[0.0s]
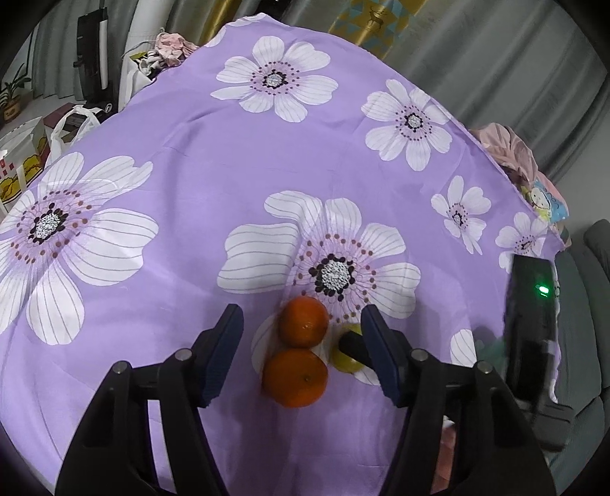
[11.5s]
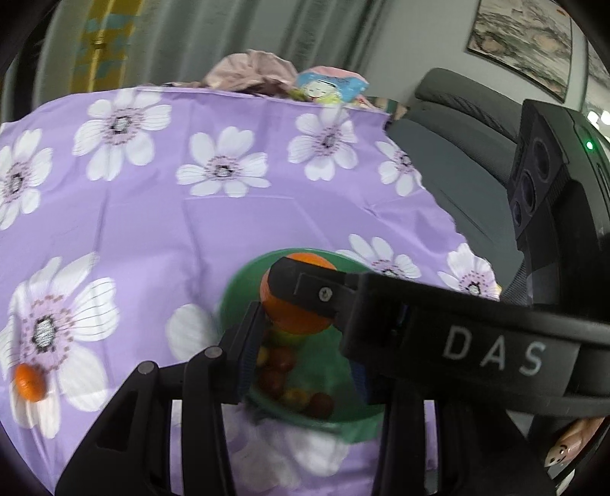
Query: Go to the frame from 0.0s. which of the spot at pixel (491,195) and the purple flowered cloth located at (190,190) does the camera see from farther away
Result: It would be the spot at pixel (491,195).
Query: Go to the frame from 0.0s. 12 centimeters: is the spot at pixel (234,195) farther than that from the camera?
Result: yes
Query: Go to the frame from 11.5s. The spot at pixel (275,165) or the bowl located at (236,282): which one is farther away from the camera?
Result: The spot at pixel (275,165) is deeper.
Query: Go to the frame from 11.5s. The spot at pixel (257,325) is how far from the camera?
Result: I'd say 9.8 centimeters.
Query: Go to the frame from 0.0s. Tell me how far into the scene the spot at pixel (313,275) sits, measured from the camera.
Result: The spot at pixel (313,275) sits about 22.9 centimeters away.
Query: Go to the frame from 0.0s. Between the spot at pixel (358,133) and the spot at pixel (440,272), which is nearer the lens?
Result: The spot at pixel (440,272), by the look of it.
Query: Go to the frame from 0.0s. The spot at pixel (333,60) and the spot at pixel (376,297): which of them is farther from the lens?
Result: I'd go with the spot at pixel (333,60).
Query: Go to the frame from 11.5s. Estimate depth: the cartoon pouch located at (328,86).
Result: Depth: 58.3 centimeters.
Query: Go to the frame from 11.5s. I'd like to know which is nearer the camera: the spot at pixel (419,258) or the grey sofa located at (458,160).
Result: The spot at pixel (419,258) is in front.
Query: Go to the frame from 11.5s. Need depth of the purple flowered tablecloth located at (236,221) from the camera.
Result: The depth is 40.9 centimeters.
